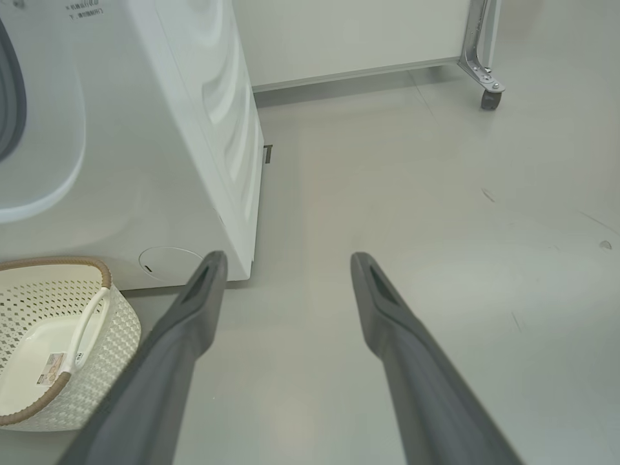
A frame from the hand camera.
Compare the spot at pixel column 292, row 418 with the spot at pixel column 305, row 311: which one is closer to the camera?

the spot at pixel column 292, row 418

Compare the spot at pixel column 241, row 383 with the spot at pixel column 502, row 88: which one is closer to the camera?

the spot at pixel column 241, row 383

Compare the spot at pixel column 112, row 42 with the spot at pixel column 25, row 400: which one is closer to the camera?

the spot at pixel column 112, row 42

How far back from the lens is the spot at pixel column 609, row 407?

0.390 m

